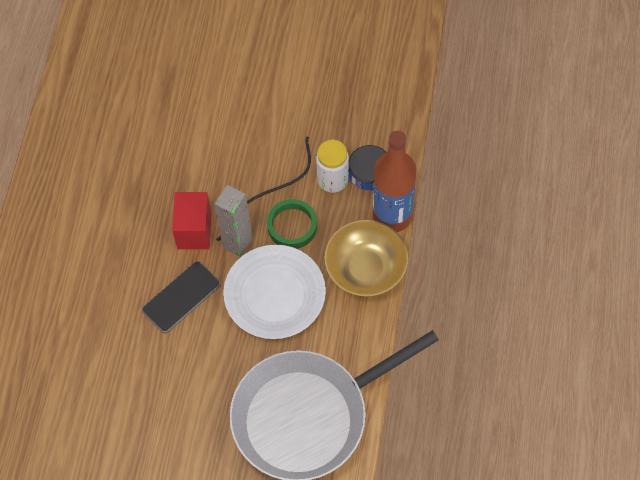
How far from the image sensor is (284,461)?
7.807 feet

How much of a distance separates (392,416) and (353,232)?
0.936 metres

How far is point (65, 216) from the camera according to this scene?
8.519 feet

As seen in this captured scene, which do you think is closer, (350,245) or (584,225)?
(350,245)

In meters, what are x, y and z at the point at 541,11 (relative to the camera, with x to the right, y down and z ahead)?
(0.636, -0.656, 3.852)

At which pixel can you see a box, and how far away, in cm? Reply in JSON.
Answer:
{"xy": [233, 220], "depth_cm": 240.7}

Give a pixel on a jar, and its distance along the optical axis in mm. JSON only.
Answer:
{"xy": [332, 166], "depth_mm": 2509}

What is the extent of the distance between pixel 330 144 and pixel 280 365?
16.79 inches

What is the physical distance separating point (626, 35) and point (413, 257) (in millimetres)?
928

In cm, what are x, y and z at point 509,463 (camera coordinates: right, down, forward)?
(46.5, 54.9, 329.6)

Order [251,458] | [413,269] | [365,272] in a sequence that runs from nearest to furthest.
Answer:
[251,458] → [365,272] → [413,269]

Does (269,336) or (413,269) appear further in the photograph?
(413,269)

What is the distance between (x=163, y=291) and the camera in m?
2.517

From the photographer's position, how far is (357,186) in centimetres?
260.6

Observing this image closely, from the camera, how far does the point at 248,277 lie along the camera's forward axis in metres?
2.527

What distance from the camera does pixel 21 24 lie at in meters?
3.867

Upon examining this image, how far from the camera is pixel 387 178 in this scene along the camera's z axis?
7.841 feet

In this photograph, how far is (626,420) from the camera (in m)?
3.336

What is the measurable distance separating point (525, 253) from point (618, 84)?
23.31 inches
